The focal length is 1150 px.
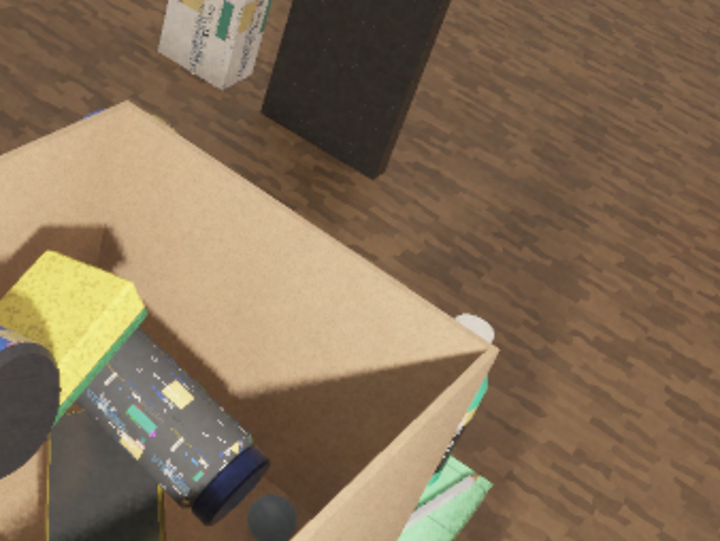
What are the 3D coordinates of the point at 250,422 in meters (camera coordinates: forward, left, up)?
(0.825, 0.079, -0.110)

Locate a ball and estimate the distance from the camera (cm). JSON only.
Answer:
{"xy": [271, 520], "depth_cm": 77.4}

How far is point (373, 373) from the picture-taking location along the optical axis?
74.0 centimetres

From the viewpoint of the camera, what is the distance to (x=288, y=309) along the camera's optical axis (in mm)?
758

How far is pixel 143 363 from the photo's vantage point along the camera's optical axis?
67.1 cm

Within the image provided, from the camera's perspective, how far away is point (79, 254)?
81.8 cm

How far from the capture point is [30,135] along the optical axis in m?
2.470

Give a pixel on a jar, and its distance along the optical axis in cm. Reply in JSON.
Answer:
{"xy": [173, 429], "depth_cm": 65.6}

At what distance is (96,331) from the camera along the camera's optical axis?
2.060 ft

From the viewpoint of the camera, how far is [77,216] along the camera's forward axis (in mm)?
786

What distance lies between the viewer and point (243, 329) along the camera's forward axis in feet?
2.588
